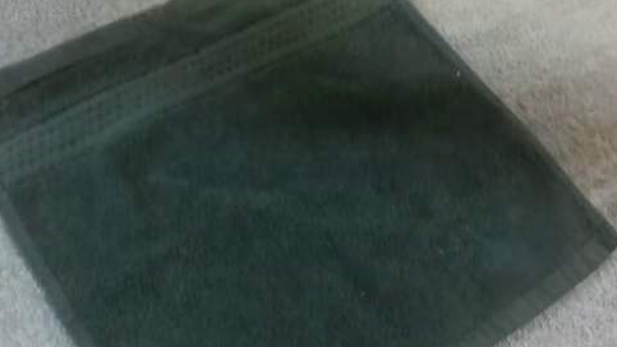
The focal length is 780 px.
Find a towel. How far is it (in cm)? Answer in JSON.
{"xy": [289, 248], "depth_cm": 35.3}
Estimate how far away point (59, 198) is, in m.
0.34
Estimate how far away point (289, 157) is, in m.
0.37
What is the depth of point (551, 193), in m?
0.39
